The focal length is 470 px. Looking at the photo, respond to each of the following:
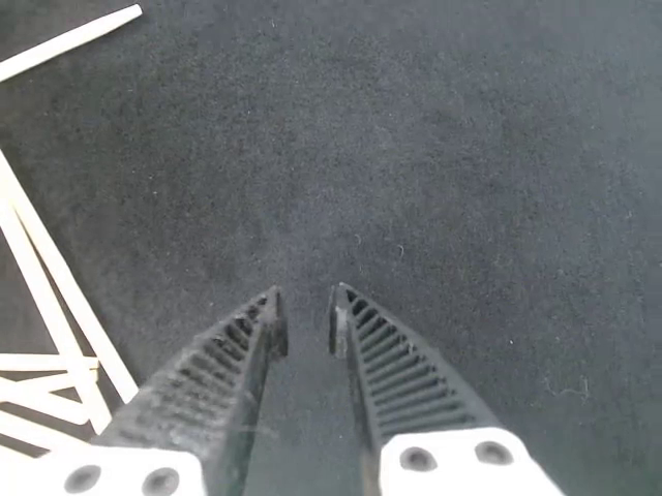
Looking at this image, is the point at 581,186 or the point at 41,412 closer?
the point at 41,412

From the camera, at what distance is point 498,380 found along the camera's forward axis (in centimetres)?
18.7

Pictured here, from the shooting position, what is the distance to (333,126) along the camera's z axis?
0.655 feet

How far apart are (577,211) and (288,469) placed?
0.161 meters

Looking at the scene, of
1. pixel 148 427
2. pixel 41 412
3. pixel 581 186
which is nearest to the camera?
pixel 148 427

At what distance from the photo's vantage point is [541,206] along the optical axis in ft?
0.673

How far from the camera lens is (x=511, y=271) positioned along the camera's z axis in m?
0.197

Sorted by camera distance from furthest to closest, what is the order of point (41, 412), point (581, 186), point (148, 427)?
point (581, 186) → point (41, 412) → point (148, 427)

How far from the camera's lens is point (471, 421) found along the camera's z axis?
0.281 feet

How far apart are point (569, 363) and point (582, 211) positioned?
2.60 inches

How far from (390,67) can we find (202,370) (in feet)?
0.530

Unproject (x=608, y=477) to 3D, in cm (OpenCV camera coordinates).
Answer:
(11.1, 9.3, 18.3)

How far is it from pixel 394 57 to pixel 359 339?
0.146 m

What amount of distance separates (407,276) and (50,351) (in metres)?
0.134

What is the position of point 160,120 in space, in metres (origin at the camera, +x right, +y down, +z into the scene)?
(-0.066, -0.049, 0.190)

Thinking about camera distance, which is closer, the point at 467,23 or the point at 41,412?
the point at 41,412

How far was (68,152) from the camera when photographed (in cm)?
18.3

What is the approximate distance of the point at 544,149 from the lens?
211mm

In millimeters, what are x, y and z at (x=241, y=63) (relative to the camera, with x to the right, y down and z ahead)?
(-36, -76, 200)

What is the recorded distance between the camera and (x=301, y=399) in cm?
17.5

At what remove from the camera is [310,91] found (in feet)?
0.662

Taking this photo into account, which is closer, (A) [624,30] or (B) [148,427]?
(B) [148,427]

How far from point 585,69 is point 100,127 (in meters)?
0.218
